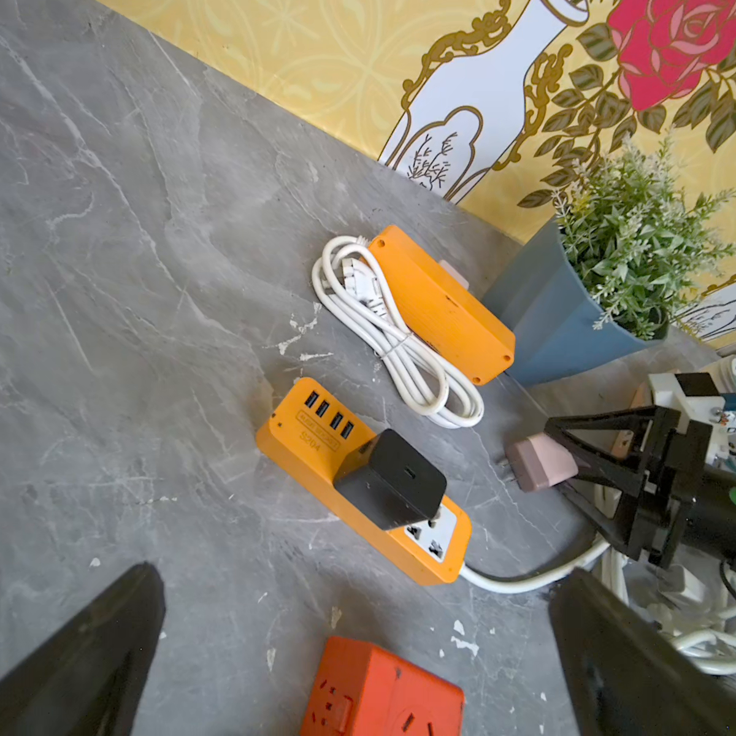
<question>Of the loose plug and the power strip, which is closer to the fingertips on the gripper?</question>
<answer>The power strip.</answer>
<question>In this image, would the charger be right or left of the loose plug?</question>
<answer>Left.</answer>
